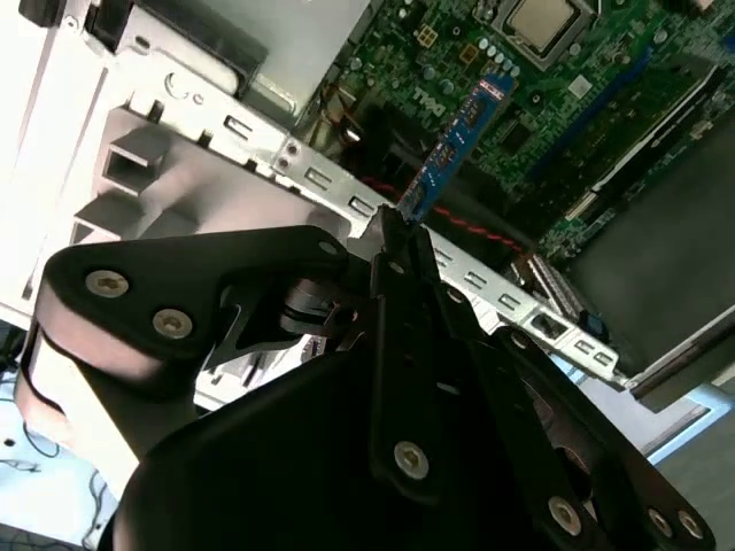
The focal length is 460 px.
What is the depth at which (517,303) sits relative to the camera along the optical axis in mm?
225

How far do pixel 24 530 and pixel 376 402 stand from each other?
260.8cm

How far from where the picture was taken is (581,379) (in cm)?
43.7

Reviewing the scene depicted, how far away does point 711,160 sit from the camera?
1.060ft

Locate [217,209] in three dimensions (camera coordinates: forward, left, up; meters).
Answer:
(0.380, 0.124, 0.052)

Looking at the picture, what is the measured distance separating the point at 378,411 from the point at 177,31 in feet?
0.531

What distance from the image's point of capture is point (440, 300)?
0.419 feet

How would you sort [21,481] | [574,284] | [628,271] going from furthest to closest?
[21,481], [574,284], [628,271]

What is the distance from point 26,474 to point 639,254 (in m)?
2.166

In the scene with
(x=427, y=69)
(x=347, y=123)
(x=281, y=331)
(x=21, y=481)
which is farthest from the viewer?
(x=21, y=481)

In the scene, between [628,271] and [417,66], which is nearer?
[417,66]

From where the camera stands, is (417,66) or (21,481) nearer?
(417,66)

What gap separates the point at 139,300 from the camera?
0.076 meters

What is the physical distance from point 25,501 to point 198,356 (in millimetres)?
2348

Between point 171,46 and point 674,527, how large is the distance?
203 millimetres

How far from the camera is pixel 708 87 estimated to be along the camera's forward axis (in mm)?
254

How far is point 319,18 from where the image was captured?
17.4cm

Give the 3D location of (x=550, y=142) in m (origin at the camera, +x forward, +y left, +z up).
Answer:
(0.340, -0.139, 0.097)

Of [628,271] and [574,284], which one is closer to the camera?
[628,271]

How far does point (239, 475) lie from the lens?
6.0cm

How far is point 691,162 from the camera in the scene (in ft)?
1.100

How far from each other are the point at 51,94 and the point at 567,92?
380 mm

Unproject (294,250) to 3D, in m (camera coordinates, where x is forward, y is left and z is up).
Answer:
(0.109, 0.017, 0.005)
